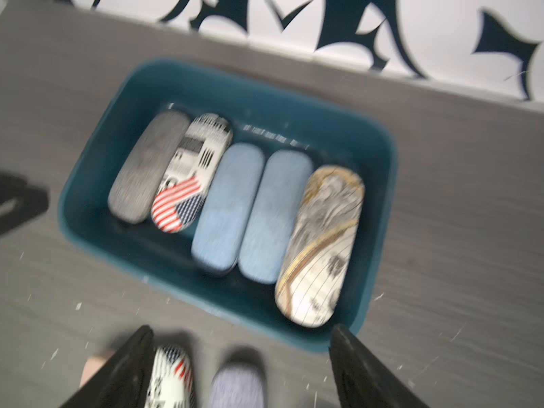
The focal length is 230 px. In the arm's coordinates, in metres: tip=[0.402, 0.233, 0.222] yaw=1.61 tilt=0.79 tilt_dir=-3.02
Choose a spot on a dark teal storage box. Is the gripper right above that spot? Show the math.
Dark teal storage box: pixel (73, 198)
Where the gripper would land: (261, 305)
Error right in the image ≈ -0.214 m
Error up in the image ≈ 0.109 m
Image right, in the arm's axes = (cos(yaw), sin(yaw)) = (cos(1.61), sin(1.61)) = (-0.039, 0.999)
Image up, in the arm's axes = (-sin(yaw), cos(yaw)) = (-0.999, -0.039)
Move = error right * image right + error up * image up = -0.214 * (-0.039, 0.999) + 0.109 * (-0.999, -0.039) = (-0.101, -0.218) m
Target = tip + move = (0.402, 0.233) + (-0.101, -0.218) = (0.301, 0.015) m
Distance to move = sqrt((-0.101)^2 + (-0.218)^2) = 0.240 m
Lined up (within 0.02 m)? 0.240 >= 0.02, so no
